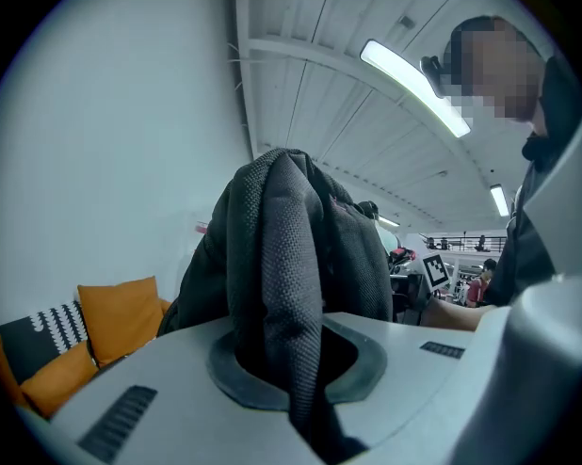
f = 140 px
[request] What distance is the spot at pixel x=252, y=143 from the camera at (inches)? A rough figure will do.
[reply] ~89 inches
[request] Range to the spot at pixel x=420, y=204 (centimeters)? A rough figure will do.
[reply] ~294 centimeters
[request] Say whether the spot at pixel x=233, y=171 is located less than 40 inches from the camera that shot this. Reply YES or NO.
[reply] NO
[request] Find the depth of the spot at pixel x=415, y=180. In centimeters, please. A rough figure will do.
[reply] ~219 centimeters
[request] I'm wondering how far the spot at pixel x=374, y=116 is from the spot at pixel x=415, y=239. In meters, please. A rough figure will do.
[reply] ~6.12 meters
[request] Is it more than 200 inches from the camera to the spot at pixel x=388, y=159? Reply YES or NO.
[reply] NO
